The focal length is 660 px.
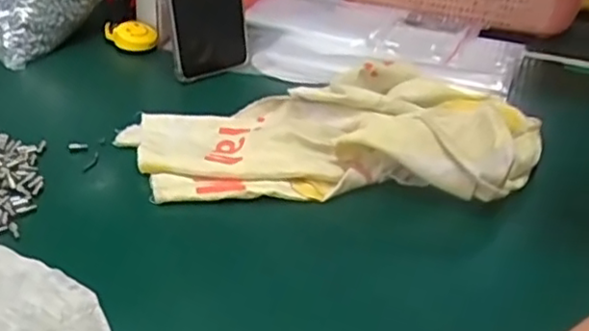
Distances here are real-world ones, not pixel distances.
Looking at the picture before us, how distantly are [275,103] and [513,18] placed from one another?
13.05 inches

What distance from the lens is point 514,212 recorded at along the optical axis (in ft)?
1.517

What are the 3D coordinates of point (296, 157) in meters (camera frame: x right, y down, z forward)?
(0.001, -0.006, 0.477)

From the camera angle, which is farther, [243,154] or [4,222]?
[243,154]

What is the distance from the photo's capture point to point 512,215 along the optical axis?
1.510 ft

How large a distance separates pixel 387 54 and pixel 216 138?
0.229 m

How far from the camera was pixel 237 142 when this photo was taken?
498 millimetres

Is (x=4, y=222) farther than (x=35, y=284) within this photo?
Yes

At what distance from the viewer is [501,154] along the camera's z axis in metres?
0.471

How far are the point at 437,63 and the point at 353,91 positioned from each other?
0.114 m

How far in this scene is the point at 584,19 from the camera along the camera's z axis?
803mm

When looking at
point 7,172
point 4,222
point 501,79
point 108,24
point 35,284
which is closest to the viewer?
point 35,284

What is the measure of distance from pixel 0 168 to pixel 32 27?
22.4cm

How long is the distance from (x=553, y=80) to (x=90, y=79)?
46.0 cm

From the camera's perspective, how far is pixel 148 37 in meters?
0.653

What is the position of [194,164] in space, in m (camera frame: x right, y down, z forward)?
(-0.071, -0.001, 0.463)

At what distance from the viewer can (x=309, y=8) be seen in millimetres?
740

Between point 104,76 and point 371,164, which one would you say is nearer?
point 371,164

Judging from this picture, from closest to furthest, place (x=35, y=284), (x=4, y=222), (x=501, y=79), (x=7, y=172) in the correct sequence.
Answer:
(x=35, y=284), (x=4, y=222), (x=7, y=172), (x=501, y=79)

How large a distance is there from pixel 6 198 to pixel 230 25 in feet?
1.009

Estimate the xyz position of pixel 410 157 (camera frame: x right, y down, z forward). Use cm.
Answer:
(7.6, -0.5, 45.3)

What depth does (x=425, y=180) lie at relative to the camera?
463mm

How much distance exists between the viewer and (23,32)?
610 mm
